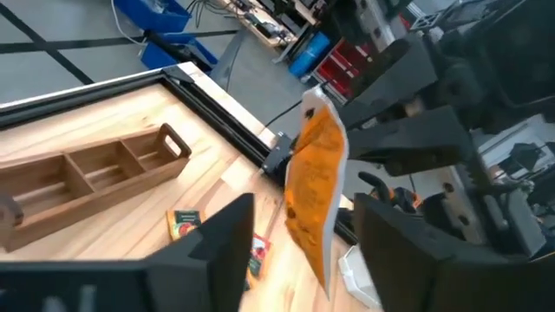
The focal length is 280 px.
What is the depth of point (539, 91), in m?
0.13
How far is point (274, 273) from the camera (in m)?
0.49
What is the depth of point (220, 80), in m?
2.30
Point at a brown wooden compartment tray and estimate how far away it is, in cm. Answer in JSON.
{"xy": [62, 185], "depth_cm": 35.4}
